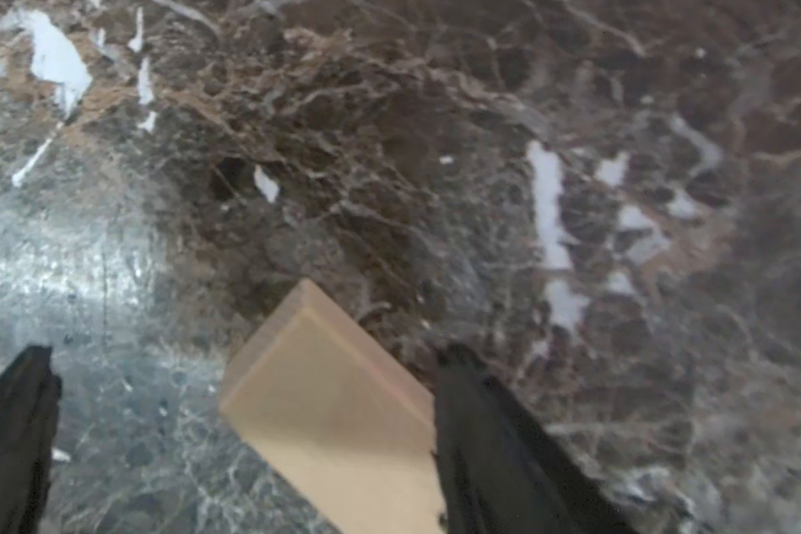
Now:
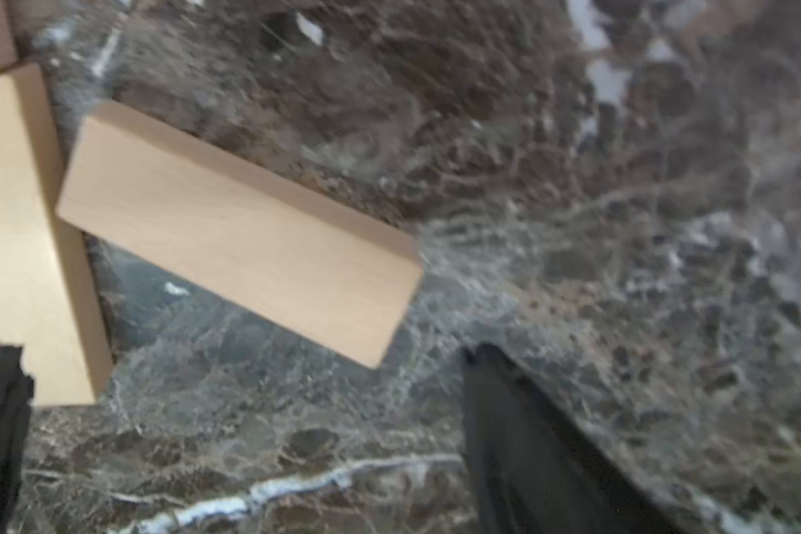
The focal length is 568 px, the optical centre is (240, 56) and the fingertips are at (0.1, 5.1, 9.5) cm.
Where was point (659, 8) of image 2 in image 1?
[623, 239]
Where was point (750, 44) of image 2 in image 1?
[706, 294]
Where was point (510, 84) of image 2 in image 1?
[466, 288]
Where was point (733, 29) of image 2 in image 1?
[692, 275]
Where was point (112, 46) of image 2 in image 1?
[40, 156]
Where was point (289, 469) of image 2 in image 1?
out of view
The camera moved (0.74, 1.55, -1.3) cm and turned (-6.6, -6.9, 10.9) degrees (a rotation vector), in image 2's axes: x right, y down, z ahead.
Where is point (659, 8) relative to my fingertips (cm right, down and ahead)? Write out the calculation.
In image 1: (623, 239)
Lens distortion: small, but non-square pixels can throw off triangulation
Estimated depth: about 12.6 cm
Right of the camera = (x - centre x) * depth / focal length = (659 - 240) * 12.6 / 568 = 9.3 cm
Down from the camera = (y - centre y) * depth / focal length = (8 - 56) * 12.6 / 568 = -1.1 cm
Offset = (right, down, depth) - fingertips = (9.3, -1.1, 12.6) - (0.1, 5.1, 9.5) = (9.2, -6.2, 3.1) cm
Between the fingers? no
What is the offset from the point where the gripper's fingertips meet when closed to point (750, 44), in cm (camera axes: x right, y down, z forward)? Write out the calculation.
In image 1: (706, 294)
Lens distortion: small
Corrected for the turn = (706, 294) rotated by (6.6, 6.9, -10.9) degrees = (849, 139)
Shift in x = 849 - 750 = 99 px
Pixels from centre = 849 - 240 = 609 px
Depth = (focal length * move right - pixels from centre * move ahead) / shift = (568 * 0.74 - 609 * (-1.3)) / 99 = (420.32 - (-791.7)) / 99 = 1212.02 / 99 = 12.2 cm
Right of the camera = (x - centre x) * depth / focal length = (750 - 240) * 12.2 / 568 = 11.0 cm
Down from the camera = (y - centre y) * depth / focal length = (44 - 56) * 12.2 / 568 = -0.3 cm
Offset = (right, down, depth) - fingertips = (11.0, -0.3, 12.2) - (0.1, 5.1, 9.5) = (10.9, -5.4, 2.7) cm
Between the fingers? no
